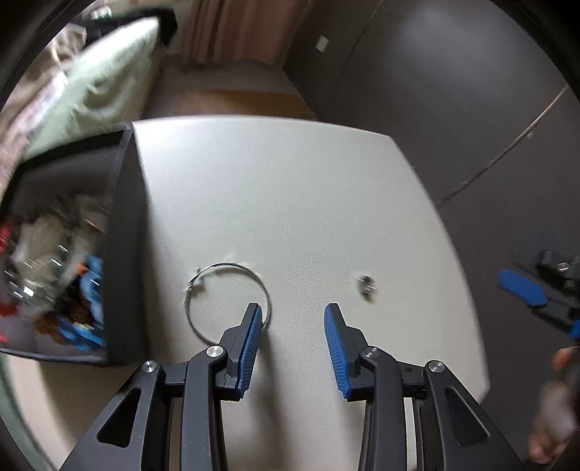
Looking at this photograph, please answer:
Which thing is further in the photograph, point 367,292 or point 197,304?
point 367,292

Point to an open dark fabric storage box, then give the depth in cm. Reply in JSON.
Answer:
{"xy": [119, 232], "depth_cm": 7.5}

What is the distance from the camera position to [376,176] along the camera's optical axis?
21.4 cm

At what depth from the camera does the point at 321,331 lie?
0.135 metres

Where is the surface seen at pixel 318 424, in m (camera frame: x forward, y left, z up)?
(0.107, -0.016, -0.107)

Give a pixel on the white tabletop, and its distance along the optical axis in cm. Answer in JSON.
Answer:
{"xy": [290, 203], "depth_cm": 16.7}

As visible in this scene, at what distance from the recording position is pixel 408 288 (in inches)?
6.70

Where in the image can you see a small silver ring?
[365, 286]

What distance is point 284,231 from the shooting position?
15.5 centimetres

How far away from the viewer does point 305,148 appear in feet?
0.649

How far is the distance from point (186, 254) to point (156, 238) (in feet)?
0.078

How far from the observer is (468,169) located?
0.408 metres

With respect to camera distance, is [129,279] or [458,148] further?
[458,148]

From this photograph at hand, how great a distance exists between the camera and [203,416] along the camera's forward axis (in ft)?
0.147

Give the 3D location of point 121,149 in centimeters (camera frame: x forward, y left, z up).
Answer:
(7.8, 8.5, 5.1)

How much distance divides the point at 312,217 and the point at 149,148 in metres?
0.151

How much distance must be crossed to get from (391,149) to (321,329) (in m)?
0.243

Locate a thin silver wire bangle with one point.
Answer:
(228, 302)

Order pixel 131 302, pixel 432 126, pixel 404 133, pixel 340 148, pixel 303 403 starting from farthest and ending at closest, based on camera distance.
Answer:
pixel 404 133, pixel 432 126, pixel 340 148, pixel 303 403, pixel 131 302

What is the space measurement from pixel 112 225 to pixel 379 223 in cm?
19.3

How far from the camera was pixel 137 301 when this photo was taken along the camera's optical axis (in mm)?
95
